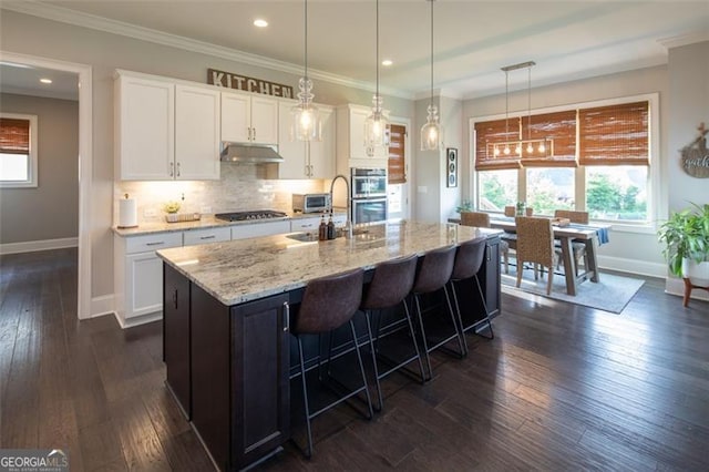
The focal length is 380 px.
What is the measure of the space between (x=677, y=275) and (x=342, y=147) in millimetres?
4401

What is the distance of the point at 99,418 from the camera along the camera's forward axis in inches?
90.8

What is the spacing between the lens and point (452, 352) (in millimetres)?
3170

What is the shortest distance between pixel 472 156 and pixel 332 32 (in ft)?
13.7

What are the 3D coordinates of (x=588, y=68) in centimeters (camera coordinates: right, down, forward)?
(345, -247, 564)

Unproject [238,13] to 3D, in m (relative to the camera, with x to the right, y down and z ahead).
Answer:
(-1.12, -2.15, 3.71)

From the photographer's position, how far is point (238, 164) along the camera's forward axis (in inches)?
196

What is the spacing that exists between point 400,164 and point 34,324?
222 inches

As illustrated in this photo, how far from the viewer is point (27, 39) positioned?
3.53 metres

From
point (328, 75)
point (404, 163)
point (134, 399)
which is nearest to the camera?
point (134, 399)

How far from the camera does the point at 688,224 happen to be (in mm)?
4203

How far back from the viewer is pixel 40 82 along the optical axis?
6.32 m

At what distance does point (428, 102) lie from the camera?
7.04 meters

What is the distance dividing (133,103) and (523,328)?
14.4ft

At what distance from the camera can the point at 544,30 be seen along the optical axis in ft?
13.8

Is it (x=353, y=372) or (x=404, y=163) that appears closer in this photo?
(x=353, y=372)

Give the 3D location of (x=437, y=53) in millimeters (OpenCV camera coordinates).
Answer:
(1058, -2336, 4910)

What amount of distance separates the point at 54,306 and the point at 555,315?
18.0 ft

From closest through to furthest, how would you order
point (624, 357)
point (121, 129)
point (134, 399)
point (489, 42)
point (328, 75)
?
1. point (134, 399)
2. point (624, 357)
3. point (121, 129)
4. point (489, 42)
5. point (328, 75)

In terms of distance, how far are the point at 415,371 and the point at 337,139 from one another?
3.74 metres

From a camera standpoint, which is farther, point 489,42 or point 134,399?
point 489,42

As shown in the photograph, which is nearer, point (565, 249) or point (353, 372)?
point (353, 372)

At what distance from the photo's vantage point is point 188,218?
4371mm
